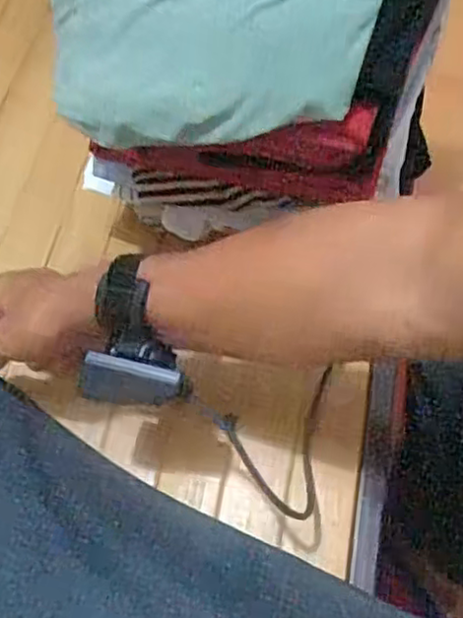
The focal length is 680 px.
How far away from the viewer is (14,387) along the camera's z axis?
1.823 feet

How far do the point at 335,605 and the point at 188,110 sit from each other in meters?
0.336

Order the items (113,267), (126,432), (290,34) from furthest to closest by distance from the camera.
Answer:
(126,432)
(113,267)
(290,34)

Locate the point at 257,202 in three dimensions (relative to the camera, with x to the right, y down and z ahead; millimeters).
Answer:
(20, -78, 503)

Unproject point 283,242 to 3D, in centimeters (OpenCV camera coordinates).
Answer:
(3.0, -3.8, 38.8)

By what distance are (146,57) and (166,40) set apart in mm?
17

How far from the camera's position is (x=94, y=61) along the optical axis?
0.448 m

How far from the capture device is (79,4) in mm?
465

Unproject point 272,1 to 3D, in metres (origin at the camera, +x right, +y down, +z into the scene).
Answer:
(0.026, -0.184, 0.413)

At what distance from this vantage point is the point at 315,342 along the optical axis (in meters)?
0.380

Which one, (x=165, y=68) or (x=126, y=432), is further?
(x=126, y=432)

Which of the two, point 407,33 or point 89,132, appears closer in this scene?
point 89,132

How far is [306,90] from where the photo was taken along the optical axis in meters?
0.403

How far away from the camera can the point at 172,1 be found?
0.439 m

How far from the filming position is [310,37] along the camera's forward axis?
402mm

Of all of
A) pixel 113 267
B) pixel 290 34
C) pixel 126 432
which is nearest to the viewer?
pixel 290 34

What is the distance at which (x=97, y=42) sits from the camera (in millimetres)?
451

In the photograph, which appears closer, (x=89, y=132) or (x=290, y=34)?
(x=290, y=34)

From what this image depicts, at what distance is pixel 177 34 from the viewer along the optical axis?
0.429 metres

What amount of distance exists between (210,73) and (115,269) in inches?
5.30

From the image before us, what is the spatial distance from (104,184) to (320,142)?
21.5 centimetres

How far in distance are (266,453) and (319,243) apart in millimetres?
211

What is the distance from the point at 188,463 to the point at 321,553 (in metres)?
0.120
